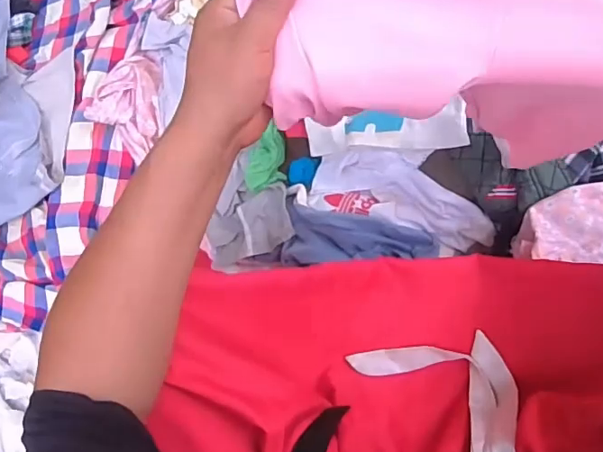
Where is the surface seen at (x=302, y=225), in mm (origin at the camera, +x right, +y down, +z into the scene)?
(1, 0, 817)

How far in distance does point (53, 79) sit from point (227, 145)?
912mm

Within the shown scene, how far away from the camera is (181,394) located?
44.5 centimetres

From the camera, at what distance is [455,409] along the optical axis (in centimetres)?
53.4

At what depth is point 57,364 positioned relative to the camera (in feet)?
1.202

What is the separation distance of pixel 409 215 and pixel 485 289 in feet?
0.791

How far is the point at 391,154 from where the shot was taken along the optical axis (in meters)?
0.765

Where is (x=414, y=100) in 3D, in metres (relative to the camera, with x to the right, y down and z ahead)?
(0.073, -0.083, 0.353)

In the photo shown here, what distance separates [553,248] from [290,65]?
1.382 ft

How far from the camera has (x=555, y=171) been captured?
660 mm

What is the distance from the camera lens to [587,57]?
1.017ft

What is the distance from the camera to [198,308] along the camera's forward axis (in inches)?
19.39

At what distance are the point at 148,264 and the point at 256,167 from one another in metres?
0.557

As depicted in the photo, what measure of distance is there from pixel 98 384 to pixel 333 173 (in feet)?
1.746

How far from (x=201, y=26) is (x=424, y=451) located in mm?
422

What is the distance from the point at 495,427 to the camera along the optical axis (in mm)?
488

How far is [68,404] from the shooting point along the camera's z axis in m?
0.362

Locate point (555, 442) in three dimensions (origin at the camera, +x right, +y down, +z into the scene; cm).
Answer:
(22.4, 19.5, 43.0)
